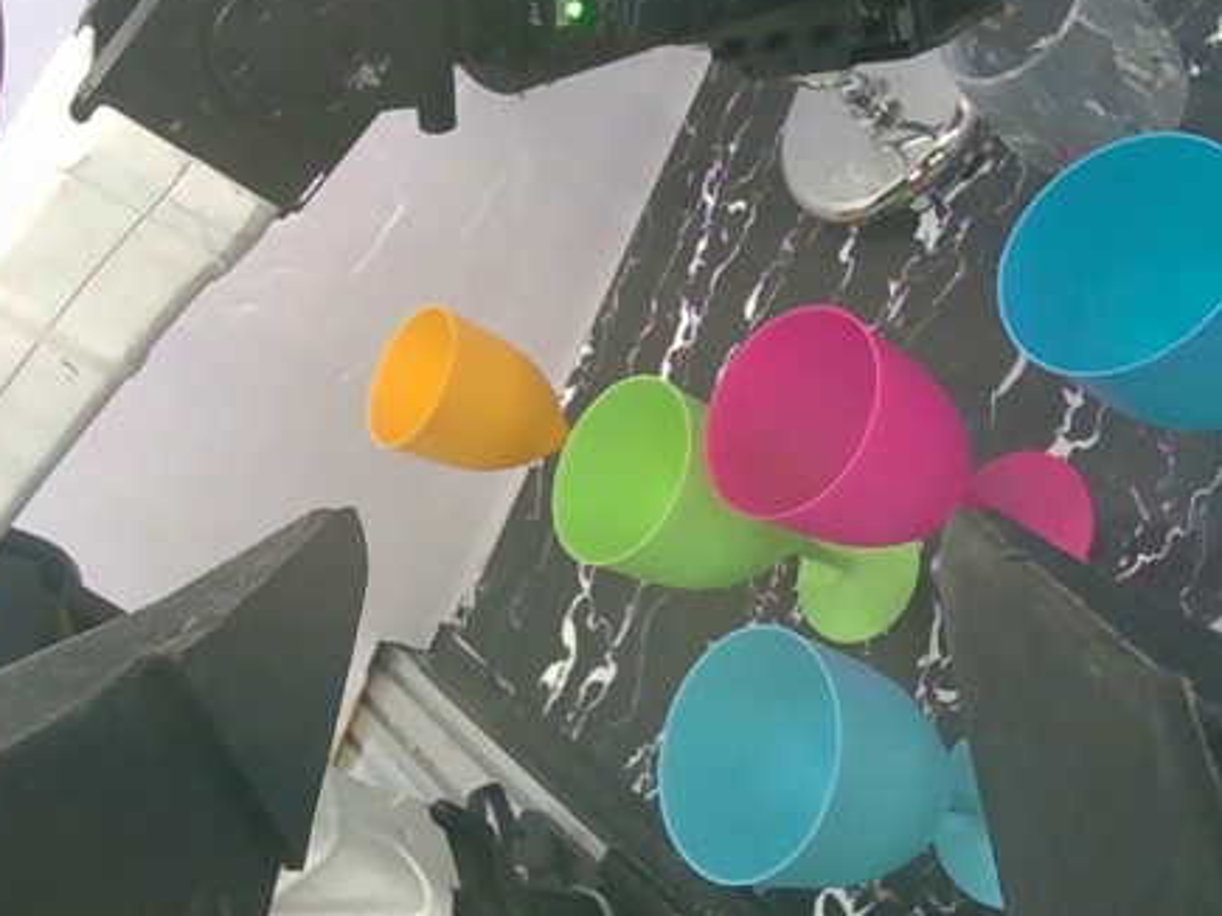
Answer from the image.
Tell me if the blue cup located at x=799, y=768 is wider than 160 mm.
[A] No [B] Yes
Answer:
A
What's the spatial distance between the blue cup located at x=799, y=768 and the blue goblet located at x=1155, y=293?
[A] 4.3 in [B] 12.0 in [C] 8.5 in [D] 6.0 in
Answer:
C
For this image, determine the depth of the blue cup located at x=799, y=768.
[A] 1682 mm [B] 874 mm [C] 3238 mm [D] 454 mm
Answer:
D
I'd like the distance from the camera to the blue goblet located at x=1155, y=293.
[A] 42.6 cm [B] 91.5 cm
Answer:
A
